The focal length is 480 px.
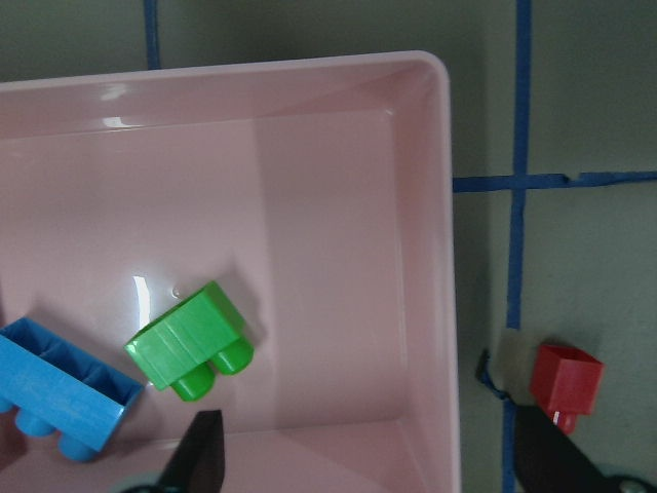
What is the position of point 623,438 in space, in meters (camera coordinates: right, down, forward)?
(0.221, 0.144, 0.358)

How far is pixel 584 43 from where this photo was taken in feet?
1.031

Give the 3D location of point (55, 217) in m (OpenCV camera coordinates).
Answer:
(-0.183, -0.020, 0.318)

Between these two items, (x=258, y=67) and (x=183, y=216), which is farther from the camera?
(x=183, y=216)

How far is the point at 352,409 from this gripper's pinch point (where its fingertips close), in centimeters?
19.3

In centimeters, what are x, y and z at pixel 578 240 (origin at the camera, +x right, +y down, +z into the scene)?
(17.4, -0.4, 33.4)

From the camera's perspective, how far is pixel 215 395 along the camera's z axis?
341 millimetres

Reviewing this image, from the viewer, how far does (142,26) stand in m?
0.304

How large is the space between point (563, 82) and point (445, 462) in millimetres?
251

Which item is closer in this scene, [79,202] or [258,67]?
[258,67]

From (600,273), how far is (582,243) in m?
0.026

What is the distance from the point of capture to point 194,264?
326 millimetres

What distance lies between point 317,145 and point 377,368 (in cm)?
16.1

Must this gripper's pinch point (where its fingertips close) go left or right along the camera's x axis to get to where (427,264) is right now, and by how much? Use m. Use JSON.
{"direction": "right", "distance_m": 0.042}

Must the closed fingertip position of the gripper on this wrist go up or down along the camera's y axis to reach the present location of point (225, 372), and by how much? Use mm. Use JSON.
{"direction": "down", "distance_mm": 24}

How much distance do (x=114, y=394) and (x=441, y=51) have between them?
316 millimetres

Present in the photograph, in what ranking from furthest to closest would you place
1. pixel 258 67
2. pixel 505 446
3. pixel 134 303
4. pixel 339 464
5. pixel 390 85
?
pixel 505 446 → pixel 134 303 → pixel 339 464 → pixel 390 85 → pixel 258 67

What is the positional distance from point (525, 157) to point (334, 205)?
134mm

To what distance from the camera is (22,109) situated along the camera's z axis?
0.243 metres

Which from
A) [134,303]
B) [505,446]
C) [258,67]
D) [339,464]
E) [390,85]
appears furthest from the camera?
[505,446]

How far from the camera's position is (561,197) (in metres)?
0.329

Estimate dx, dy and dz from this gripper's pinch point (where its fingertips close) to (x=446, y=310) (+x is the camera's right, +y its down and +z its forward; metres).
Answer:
(0.045, -0.026, 0.075)

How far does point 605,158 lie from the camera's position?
32.6cm

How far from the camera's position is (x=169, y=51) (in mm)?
307

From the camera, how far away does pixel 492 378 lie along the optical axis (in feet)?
1.139

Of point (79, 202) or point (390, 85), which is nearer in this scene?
point (390, 85)

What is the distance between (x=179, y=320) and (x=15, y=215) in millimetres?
135
